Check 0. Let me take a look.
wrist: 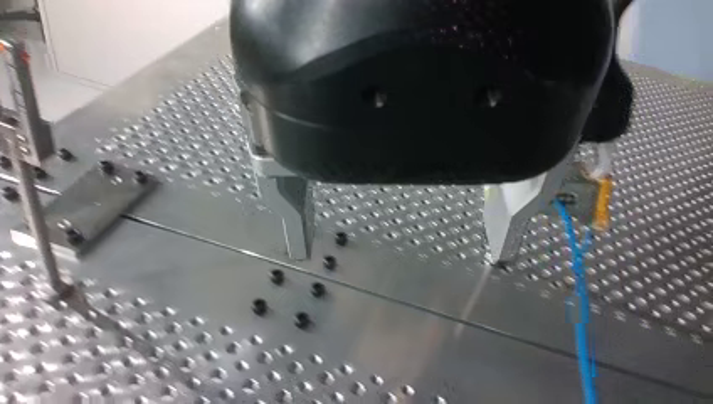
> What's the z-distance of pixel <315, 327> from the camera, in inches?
~13.3in
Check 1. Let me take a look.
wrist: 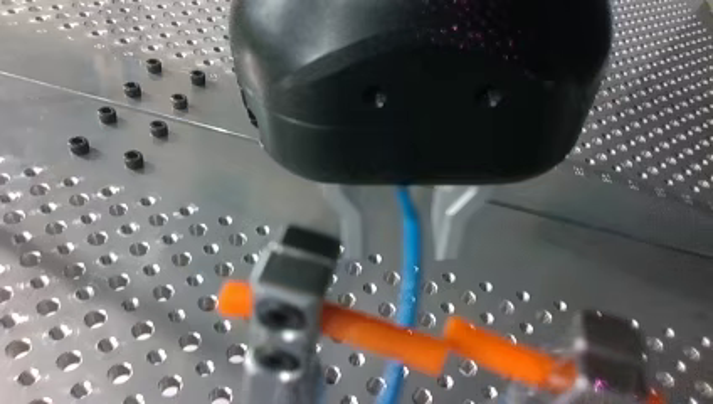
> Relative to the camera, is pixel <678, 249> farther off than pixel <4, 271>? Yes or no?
yes
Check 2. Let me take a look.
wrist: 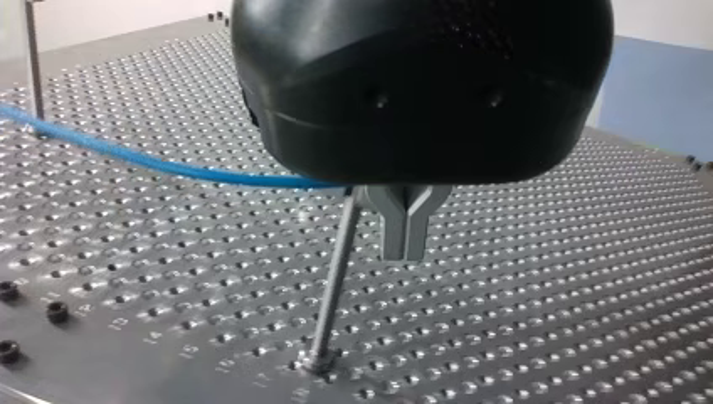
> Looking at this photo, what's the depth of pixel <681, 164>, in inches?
~29.5in
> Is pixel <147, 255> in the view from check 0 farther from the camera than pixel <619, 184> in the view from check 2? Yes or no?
no
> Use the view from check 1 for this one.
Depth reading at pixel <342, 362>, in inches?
~8.7in
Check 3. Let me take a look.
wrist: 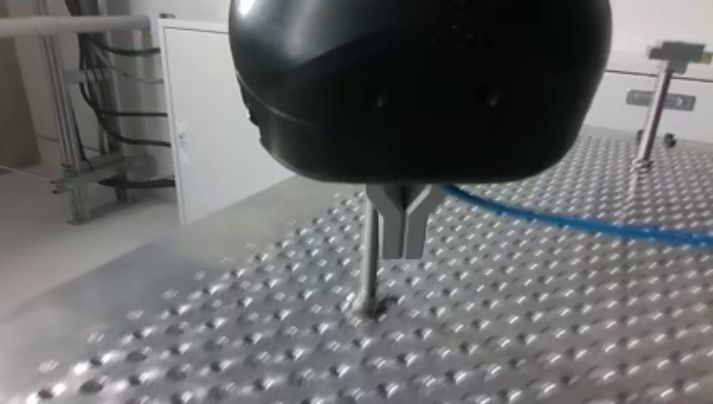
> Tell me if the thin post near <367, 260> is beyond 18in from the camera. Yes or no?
no
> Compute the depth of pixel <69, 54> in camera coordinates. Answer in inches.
~69.1in
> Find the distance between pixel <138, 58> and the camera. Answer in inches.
~73.0in
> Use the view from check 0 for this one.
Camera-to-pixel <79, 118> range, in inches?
~18.8in
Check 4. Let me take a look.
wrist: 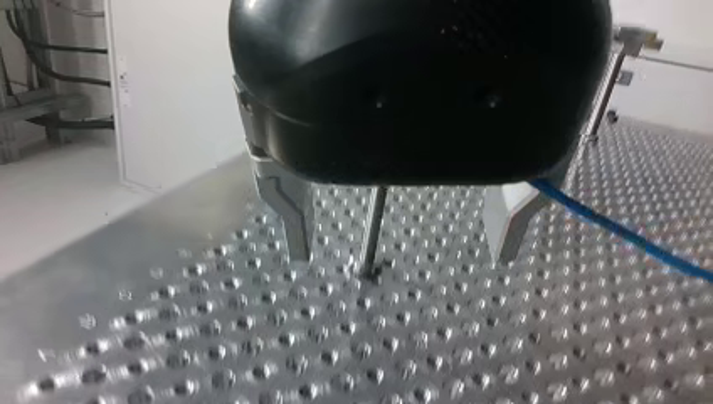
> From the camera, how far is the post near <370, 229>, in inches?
~10.2in
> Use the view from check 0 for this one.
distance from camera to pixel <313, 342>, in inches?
~12.9in
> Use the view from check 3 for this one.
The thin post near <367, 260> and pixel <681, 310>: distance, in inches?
~6.2in
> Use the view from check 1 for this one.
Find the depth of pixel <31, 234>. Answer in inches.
~9.2in
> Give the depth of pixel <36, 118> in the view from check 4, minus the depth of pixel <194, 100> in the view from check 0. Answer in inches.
50.2in
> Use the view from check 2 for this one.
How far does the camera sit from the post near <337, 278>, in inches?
~9.5in
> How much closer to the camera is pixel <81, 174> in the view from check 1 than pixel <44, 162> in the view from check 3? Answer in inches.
83.8in
